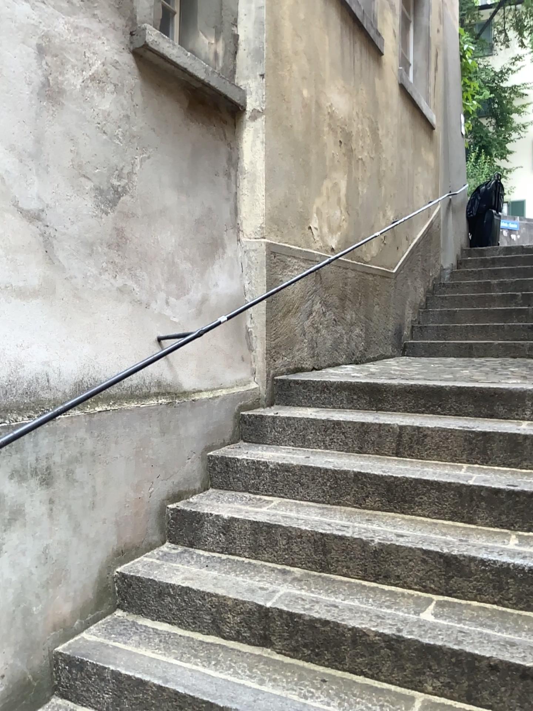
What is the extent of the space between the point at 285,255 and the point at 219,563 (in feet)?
6.24

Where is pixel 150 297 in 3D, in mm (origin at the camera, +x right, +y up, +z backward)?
(-510, 223, -2604)

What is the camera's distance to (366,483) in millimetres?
2451

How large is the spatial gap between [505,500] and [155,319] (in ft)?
5.26

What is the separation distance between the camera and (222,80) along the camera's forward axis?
317 centimetres

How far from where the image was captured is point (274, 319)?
333cm

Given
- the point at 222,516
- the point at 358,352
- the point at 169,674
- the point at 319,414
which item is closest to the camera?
the point at 169,674

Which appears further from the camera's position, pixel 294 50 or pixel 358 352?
pixel 358 352

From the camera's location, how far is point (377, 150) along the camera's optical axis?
496 centimetres

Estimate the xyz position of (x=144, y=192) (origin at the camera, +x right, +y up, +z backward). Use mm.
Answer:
(-544, 702, -2652)

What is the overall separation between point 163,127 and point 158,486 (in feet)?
5.43

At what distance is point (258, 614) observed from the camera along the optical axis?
197 cm

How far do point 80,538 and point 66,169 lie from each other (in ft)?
4.53

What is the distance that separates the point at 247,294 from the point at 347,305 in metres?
1.20

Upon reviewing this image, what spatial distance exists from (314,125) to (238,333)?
1603 millimetres

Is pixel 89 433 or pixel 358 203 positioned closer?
pixel 89 433

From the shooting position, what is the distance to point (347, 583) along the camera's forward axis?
2.07 metres

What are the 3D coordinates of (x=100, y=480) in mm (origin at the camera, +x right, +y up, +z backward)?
(-615, -493, -2191)

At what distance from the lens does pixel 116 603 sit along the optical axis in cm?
222

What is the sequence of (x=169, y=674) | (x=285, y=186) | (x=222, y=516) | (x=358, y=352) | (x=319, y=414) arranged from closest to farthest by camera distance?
(x=169, y=674)
(x=222, y=516)
(x=319, y=414)
(x=285, y=186)
(x=358, y=352)

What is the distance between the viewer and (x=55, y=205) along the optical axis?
2209 millimetres

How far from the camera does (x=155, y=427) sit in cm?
247

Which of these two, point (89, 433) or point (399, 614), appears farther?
point (89, 433)
